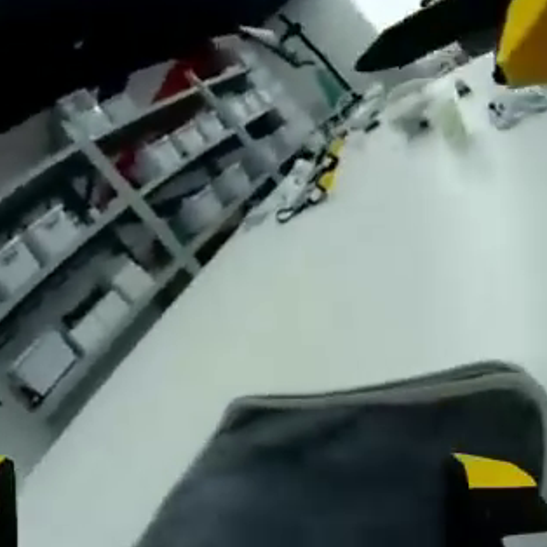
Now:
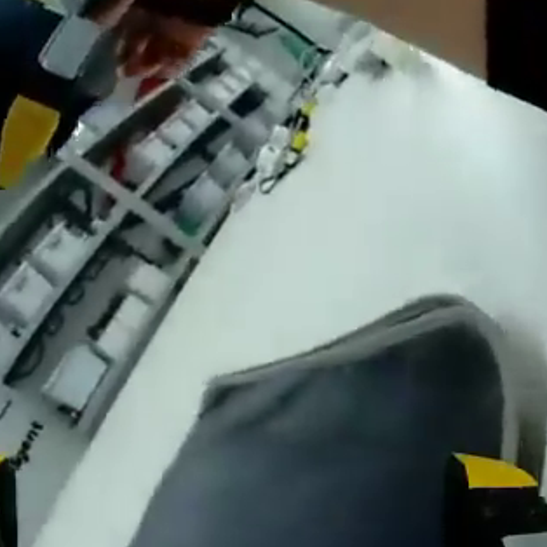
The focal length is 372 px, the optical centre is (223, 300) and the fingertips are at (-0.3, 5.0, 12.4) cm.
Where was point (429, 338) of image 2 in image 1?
[485, 396]
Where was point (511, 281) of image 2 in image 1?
out of view
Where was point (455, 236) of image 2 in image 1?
[504, 309]
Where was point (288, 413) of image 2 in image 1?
[334, 446]
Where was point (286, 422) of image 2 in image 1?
[336, 452]
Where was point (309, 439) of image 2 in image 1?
[354, 475]
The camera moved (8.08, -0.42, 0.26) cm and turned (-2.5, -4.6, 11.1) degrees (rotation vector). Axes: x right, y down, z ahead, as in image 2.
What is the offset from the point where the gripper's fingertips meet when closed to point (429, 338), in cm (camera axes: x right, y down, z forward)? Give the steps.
In image 1: (485, 396)
Lens distortion: too large to triangulate
Depth by eye ≈ 16.9 cm
Right of the camera ≈ 10.5 cm
Down from the camera ≈ 1.9 cm
From the fingertips = (right, down, depth) − fingertips = (10.5, 1.9, 16.9) − (-0.3, 5.0, 12.4) = (10.8, -3.1, 4.5) cm
Would the fingertips close on that exact spot? no
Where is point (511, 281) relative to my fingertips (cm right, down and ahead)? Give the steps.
In image 1: out of view, so can't triangulate
Depth by eye ≈ 15.9 cm
Right of the camera ≈ 15.8 cm
Down from the camera ≈ -1.1 cm
From the fingertips = (right, down, depth) − fingertips = (15.8, -1.1, 15.9) − (-0.3, 5.0, 12.4) = (16.1, -6.1, 3.5) cm
Would the fingertips close on that exact spot? no
